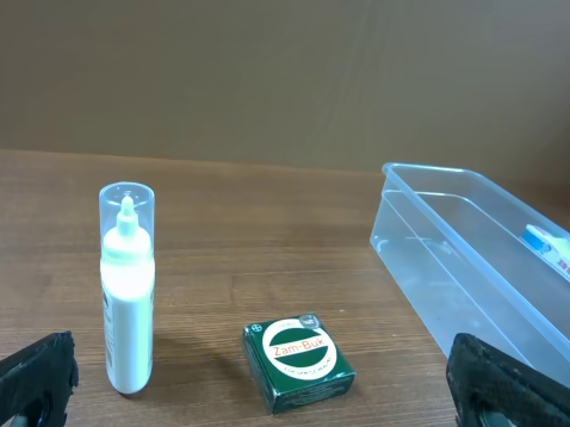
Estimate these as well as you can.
* **required lateral move for the bottle:** left
* **the bottle along-axis distance ahead of gripper:** 101 millimetres
